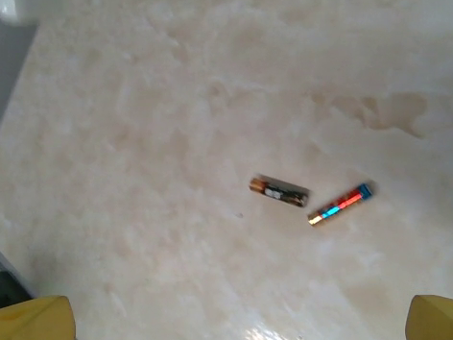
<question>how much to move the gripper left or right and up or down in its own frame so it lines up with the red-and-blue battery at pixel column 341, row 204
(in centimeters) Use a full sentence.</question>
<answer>To line the gripper up with the red-and-blue battery at pixel column 341, row 204 in its own frame, it should move 6.4 centimeters right and 4.7 centimeters down.</answer>
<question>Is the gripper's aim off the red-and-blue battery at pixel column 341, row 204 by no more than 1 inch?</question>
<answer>no</answer>
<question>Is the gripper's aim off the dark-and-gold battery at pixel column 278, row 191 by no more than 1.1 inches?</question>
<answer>no</answer>
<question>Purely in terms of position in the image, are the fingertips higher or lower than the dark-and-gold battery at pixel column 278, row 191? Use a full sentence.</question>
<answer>The fingertips are lower in the image.</answer>
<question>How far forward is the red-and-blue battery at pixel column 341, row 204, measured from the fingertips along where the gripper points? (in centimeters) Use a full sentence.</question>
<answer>The remaining forward travel before the fingers are even with the red-and-blue battery at pixel column 341, row 204 is 13.3 centimeters.</answer>
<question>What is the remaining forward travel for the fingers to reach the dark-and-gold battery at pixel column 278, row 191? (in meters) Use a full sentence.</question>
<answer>The approach-axis offset between the TCP and the dark-and-gold battery at pixel column 278, row 191 is 0.158 meters.</answer>
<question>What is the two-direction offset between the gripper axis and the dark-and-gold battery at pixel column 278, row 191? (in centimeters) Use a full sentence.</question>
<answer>In the gripper's frame, pointing the fingers straight at the dark-and-gold battery at pixel column 278, row 191 calls for a shift of 2.8 centimeters right and 5.2 centimeters down.</answer>
